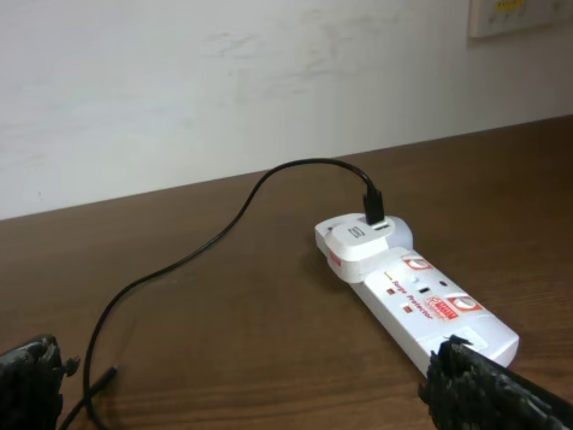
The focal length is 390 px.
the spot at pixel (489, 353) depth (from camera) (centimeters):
26.0
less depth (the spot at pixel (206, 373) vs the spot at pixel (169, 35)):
spot at pixel (206, 373)
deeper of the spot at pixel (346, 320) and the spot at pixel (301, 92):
spot at pixel (301, 92)
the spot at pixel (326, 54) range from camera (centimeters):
55.3
